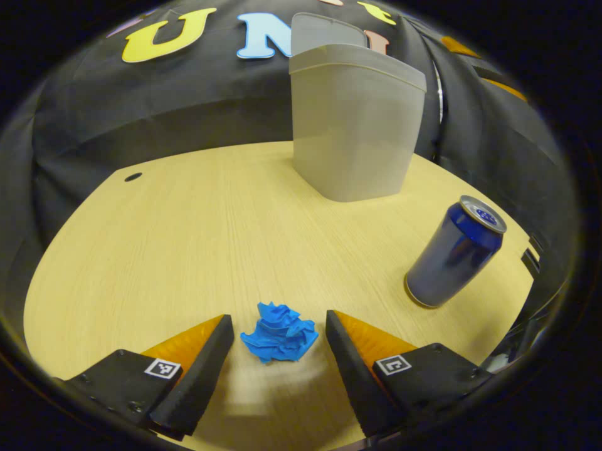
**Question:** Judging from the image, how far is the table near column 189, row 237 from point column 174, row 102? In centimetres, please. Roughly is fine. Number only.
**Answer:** 63

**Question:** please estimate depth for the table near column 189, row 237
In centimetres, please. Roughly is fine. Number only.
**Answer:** 25

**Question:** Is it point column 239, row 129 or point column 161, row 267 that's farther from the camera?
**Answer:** point column 239, row 129

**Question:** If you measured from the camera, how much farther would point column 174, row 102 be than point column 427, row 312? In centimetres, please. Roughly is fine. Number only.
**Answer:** 30

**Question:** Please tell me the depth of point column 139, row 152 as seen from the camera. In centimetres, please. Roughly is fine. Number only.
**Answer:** 54

